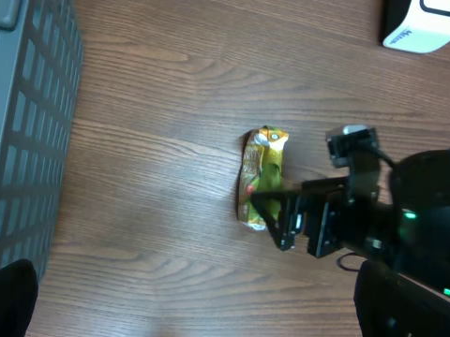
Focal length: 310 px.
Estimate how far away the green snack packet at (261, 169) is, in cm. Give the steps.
Physical size ≈ 13.5 cm
Edges: (254, 228), (267, 126)
Size in pixels = √((267 - 254)² + (228 - 126)²) = 103 px
Distance from the camera = focal length · physical size / size in pixels = 310 · 13.5 / 103 = 40.6 cm
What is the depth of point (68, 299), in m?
0.397
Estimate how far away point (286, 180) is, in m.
0.438
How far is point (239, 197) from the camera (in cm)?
41.0
